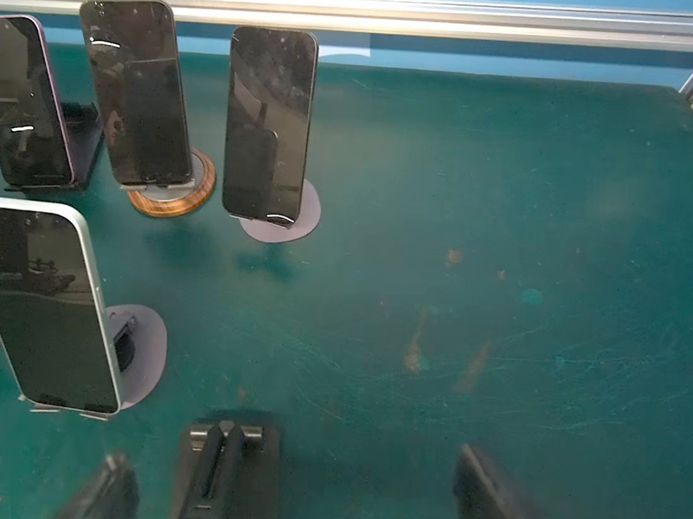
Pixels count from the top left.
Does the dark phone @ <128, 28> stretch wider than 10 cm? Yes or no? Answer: no
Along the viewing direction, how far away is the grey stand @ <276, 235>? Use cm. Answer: The grey stand @ <276, 235> is at a depth of 40.8 cm.
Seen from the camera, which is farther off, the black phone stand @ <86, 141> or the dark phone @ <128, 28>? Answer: When the black phone stand @ <86, 141> and the dark phone @ <128, 28> are compared by camera distance, the farther is the black phone stand.
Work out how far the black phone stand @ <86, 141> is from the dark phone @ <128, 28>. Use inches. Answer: Between the black phone stand @ <86, 141> and the dark phone @ <128, 28>, the distance is 7.4 in.
